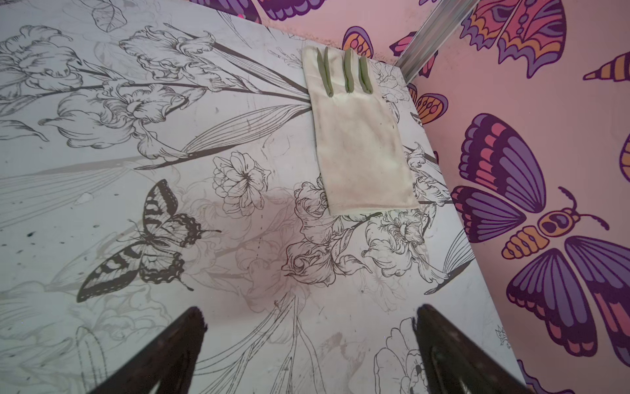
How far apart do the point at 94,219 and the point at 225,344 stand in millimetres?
129

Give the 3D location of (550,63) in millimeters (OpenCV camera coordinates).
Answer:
(292, -148, 268)

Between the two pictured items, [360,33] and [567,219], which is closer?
[567,219]

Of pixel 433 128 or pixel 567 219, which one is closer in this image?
pixel 567 219

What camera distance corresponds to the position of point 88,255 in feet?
0.505

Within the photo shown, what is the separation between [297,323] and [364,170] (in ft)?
0.578

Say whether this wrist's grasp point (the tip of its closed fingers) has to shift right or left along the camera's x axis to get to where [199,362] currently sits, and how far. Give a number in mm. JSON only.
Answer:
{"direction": "left", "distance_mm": 77}

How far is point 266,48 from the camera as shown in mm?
309

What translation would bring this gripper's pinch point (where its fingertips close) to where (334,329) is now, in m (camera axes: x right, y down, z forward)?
(0.021, 0.060, 0.099)

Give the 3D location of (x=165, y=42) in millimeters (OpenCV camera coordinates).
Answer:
(-164, -159, 250)

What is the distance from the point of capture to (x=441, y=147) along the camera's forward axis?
401mm

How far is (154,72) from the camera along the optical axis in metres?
0.230

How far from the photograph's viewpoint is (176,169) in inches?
7.85

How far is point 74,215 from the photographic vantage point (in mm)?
160

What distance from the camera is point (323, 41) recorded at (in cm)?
39.1

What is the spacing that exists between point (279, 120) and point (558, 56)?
0.339 metres

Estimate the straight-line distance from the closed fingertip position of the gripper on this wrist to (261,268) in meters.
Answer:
0.106

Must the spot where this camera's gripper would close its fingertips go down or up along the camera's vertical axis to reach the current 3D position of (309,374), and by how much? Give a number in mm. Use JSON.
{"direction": "down", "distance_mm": 82}

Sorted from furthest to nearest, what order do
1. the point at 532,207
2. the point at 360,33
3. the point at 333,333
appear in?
the point at 360,33
the point at 532,207
the point at 333,333

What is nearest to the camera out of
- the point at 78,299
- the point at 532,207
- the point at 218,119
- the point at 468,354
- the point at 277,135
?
the point at 468,354

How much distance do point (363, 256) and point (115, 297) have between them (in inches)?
8.13

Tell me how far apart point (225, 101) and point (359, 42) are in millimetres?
293

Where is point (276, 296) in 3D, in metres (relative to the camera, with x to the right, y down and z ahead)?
(-0.028, 0.081, 0.187)

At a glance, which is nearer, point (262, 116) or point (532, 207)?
point (262, 116)

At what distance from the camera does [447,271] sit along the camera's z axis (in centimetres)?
26.7

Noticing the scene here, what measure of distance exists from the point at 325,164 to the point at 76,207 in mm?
216

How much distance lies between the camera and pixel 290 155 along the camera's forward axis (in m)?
0.251
